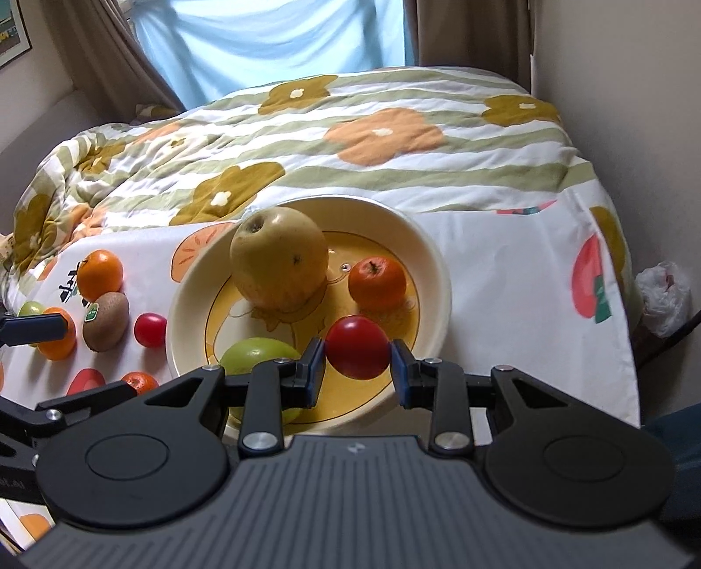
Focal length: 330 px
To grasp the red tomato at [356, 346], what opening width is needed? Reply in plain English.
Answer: The physical width of the red tomato at [356, 346] comes out to 2.9 cm.
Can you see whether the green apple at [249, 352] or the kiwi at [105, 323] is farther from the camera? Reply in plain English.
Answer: Of the green apple at [249, 352] and the kiwi at [105, 323], the one farther from the camera is the kiwi.
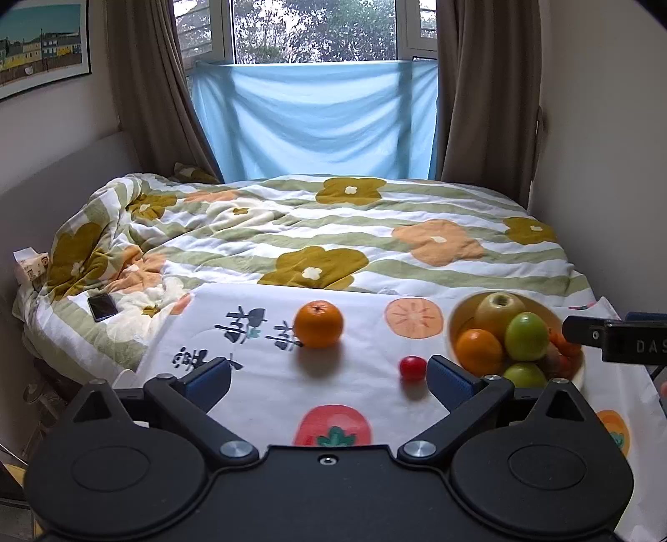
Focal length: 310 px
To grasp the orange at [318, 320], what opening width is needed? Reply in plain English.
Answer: The physical width of the orange at [318, 320] comes out to 5.8 cm.
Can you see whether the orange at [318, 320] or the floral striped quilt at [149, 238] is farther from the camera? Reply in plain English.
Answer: Of the orange at [318, 320] and the floral striped quilt at [149, 238], the one farther from the camera is the floral striped quilt.
